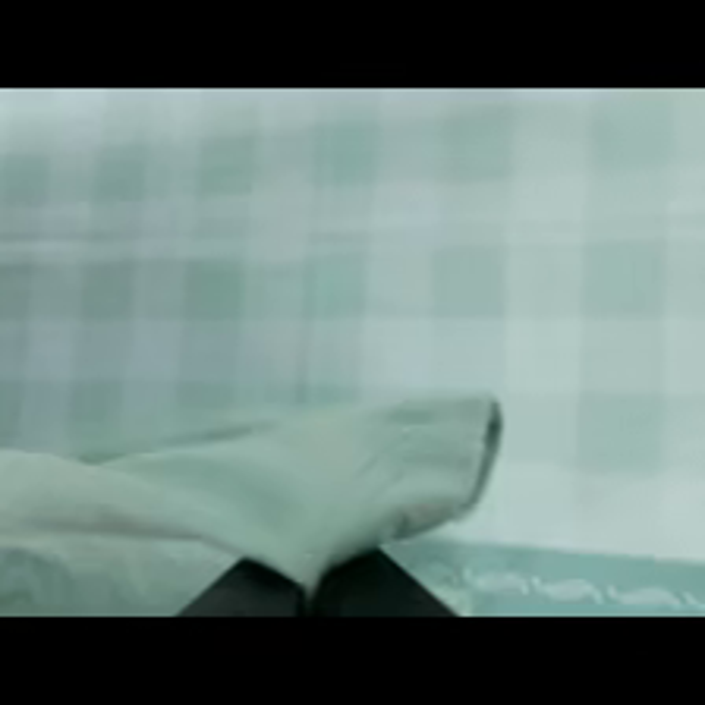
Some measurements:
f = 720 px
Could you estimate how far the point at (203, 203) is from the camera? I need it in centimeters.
46.9 cm.
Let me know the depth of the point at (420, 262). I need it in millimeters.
417 mm.
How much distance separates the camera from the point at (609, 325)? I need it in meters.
0.380 m.
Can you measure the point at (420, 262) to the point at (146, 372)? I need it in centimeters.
18.7 cm.
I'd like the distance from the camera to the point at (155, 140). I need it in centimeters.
48.6 cm.
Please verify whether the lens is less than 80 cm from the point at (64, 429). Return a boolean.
True
